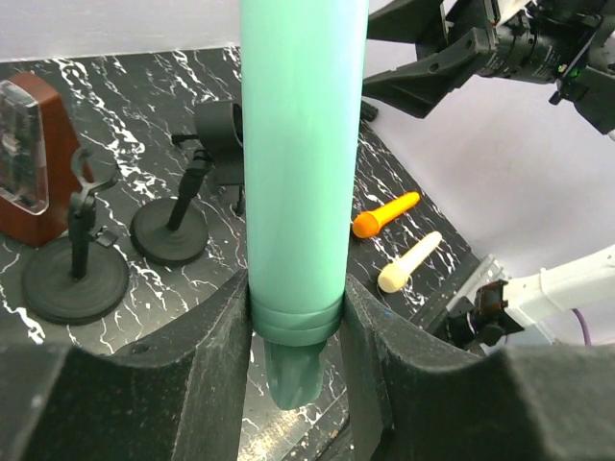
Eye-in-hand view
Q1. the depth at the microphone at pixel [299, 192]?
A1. 101 mm.

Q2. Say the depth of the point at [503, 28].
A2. 337 mm.

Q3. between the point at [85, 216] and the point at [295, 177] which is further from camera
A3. The point at [85, 216].

